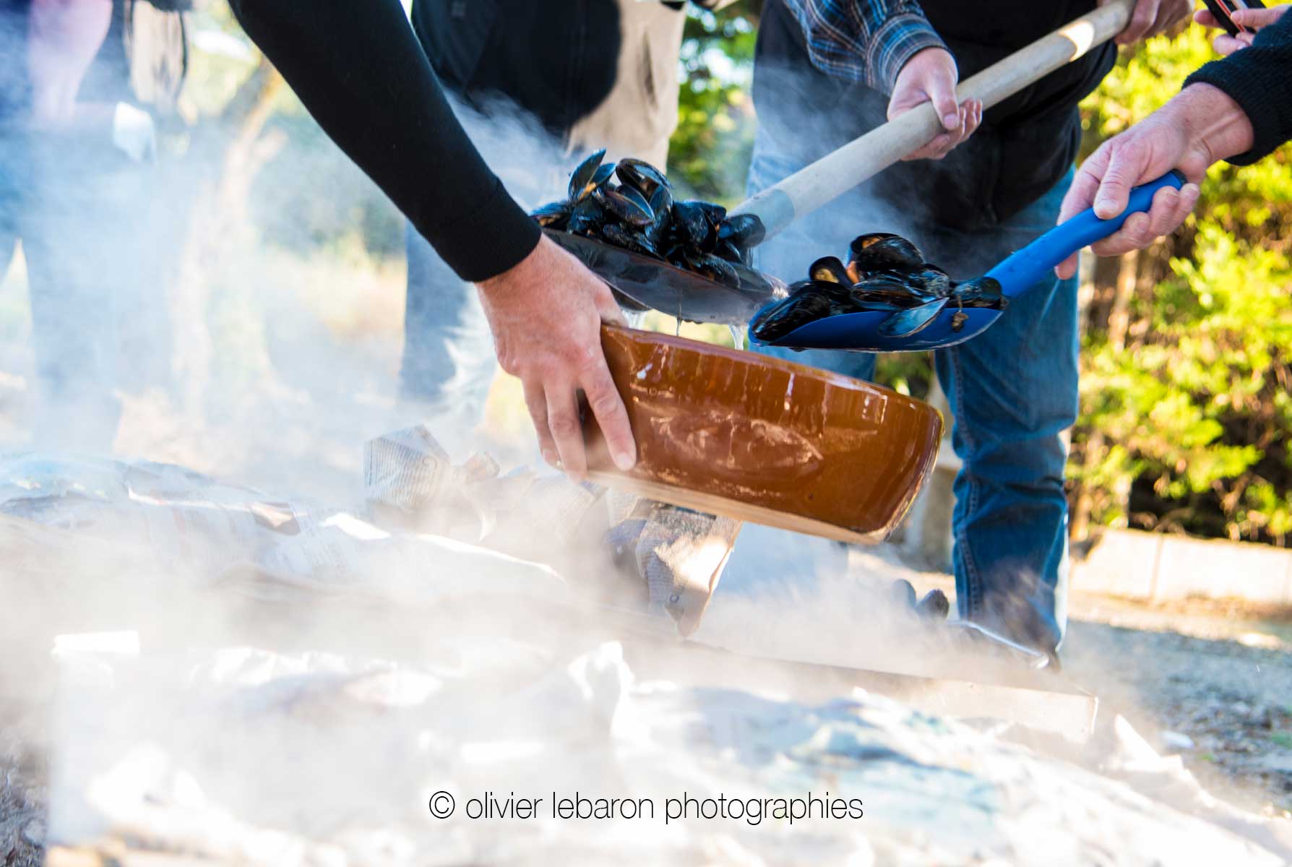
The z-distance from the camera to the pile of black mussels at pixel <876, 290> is 1025 mm.
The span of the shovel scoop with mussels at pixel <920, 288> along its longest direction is 356 mm.
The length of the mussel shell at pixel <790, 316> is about 63 mm.
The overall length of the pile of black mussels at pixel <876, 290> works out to 189 mm.
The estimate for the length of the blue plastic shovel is 365 mm.
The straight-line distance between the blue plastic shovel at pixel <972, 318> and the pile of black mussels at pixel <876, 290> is 100 mm.
